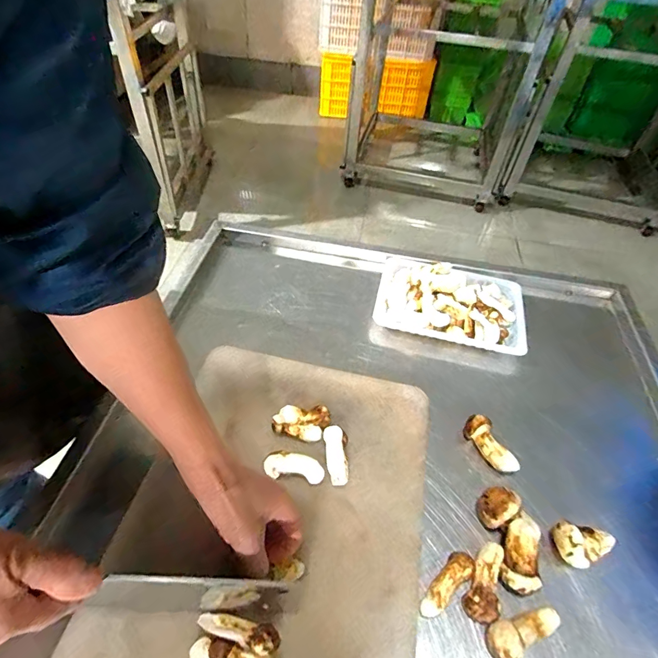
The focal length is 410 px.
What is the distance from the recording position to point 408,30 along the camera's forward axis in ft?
5.821

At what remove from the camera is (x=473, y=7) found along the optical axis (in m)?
1.664

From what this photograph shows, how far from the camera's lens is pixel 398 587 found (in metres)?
0.390

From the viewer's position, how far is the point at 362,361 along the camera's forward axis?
1.839ft

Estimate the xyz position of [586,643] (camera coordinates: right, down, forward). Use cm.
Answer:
(23.0, 28.2, 38.5)

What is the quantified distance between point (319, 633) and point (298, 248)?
0.534 meters

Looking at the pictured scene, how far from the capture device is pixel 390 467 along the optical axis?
46.2 centimetres

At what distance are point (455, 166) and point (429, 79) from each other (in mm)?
453

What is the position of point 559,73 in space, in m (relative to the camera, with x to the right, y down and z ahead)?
(0.801, -0.889, 1.409)

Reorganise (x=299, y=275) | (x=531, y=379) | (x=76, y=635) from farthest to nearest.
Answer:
(x=299, y=275)
(x=531, y=379)
(x=76, y=635)

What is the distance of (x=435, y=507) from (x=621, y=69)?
2305 millimetres

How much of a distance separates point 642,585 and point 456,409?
235 mm

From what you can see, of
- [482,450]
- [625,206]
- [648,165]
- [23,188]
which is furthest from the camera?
[648,165]

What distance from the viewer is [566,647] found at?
0.381 m

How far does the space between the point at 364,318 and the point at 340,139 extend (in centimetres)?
205.9

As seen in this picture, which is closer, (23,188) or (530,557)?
(23,188)

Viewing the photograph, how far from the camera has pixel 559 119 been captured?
210.5cm

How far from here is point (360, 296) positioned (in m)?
0.631

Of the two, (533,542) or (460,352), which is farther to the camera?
(460,352)

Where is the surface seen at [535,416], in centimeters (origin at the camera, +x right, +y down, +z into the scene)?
(26.5, 11.1, 53.7)

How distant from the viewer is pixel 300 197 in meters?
2.510

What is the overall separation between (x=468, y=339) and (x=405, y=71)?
6.335ft

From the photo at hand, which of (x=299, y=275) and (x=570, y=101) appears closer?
(x=299, y=275)
